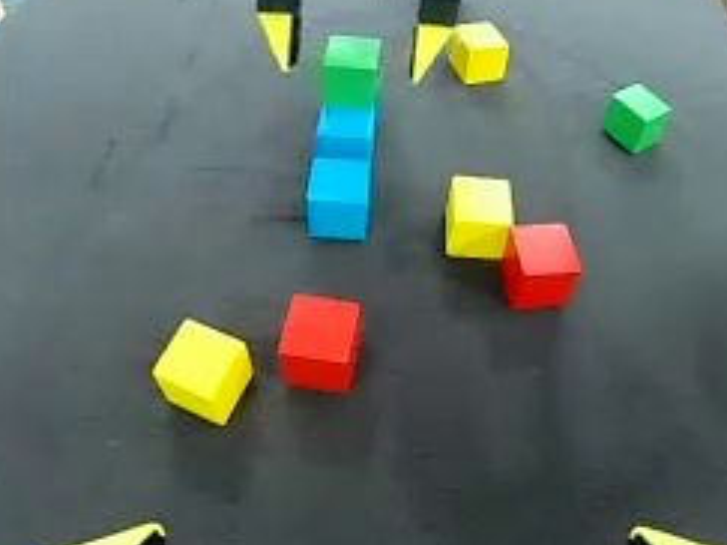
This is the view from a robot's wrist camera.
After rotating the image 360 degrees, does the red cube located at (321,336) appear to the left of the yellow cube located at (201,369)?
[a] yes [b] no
[b]
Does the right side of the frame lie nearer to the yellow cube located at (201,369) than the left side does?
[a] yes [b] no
[b]
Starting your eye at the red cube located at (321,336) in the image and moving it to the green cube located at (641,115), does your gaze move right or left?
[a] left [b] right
[b]
